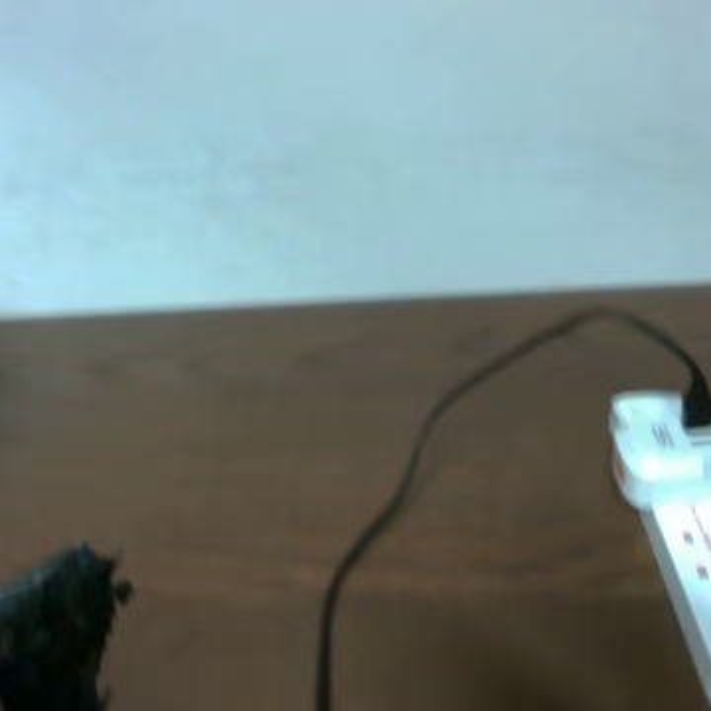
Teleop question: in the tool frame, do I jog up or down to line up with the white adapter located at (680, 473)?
Move the gripper down.
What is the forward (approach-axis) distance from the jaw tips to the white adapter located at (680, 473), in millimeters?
Approx. 221 millimeters.
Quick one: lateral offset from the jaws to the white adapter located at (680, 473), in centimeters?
Best guess: 15.0 centimeters to the right.
